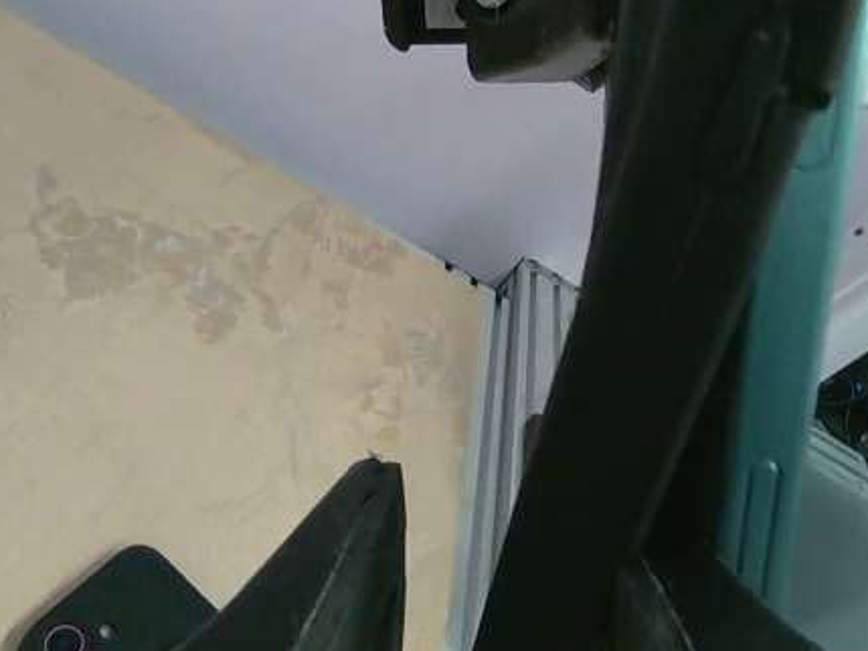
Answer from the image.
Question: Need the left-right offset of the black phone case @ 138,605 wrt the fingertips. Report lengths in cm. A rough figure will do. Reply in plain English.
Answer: About 16 cm to the left, I think.

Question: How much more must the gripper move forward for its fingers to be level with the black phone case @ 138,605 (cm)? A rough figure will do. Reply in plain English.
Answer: The black phone case @ 138,605 is 18 cm ahead.

